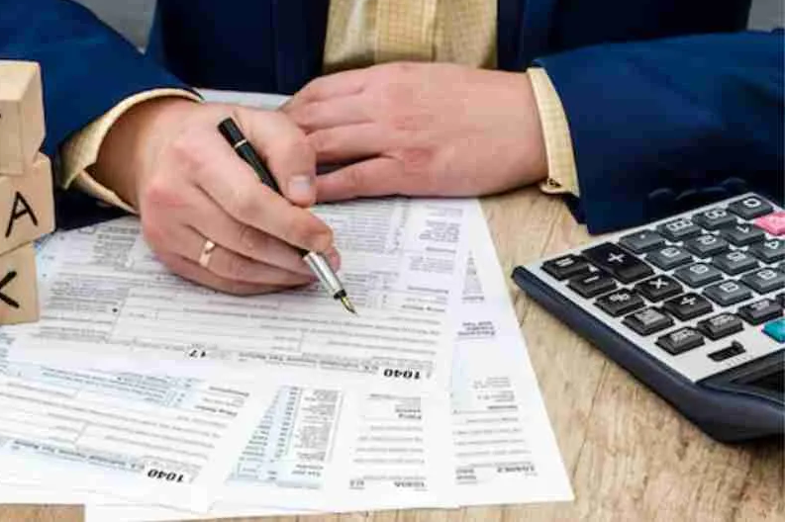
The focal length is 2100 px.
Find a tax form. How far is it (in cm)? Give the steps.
Location: (264, 327)
Edges: (25, 327), (458, 292)
Size in the image = √((458 - 25)² + (327 - 292)²) = 434 px
Physical size ≈ 21.3 cm
Depth = focal length · physical size / size in the image = 2100 · 21.3 / 434 = 103.1 cm
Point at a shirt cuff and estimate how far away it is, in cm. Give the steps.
Location: (92, 144)
Edges: (66, 188), (158, 88)
Size in the image = √((158 - 66)² + (188 - 88)²) = 136 px
Physical size ≈ 7.3 cm
Depth = focal length · physical size / size in the image = 2100 · 7.3 / 136 = 112.7 cm
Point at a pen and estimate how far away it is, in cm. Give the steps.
Location: (271, 183)
Edges: (225, 121), (352, 312)
Size in the image = √((352 - 225)² + (312 - 121)²) = 229 px
Physical size ≈ 11.5 cm
Depth = focal length · physical size / size in the image = 2100 · 11.5 / 229 = 105.5 cm
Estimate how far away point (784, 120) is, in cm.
115.1
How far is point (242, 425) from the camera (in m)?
0.945
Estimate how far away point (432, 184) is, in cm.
113.5
